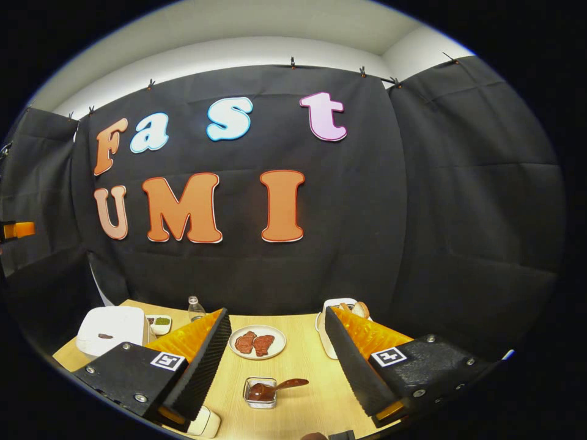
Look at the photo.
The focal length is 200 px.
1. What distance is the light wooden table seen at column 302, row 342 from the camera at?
approximately 53.3 cm
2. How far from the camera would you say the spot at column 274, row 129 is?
approximately 67.1 cm
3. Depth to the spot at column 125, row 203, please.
approximately 64.4 cm
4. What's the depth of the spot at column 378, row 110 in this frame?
approximately 70.8 cm
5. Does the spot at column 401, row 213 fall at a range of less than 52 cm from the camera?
nope
